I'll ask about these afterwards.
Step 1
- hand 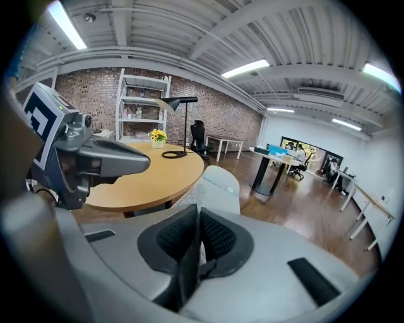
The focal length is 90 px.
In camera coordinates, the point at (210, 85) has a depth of 2.78 metres.
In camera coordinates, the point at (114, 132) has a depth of 1.89 metres.
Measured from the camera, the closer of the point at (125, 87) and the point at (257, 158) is the point at (125, 87).
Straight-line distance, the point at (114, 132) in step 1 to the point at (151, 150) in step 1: 2.06 metres.
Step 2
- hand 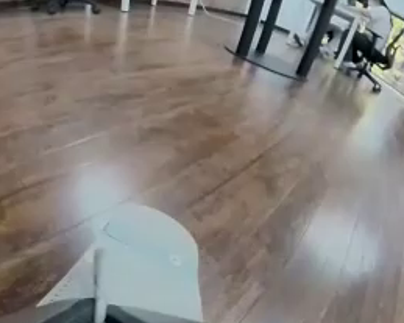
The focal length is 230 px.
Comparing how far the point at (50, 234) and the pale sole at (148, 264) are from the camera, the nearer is the pale sole at (148, 264).
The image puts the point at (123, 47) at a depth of 1.02 metres.
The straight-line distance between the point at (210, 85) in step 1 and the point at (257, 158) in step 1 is 3.76 metres.
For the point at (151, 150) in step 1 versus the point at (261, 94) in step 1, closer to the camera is the point at (151, 150) in step 1.
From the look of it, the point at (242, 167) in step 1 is 2.78 metres from the camera.
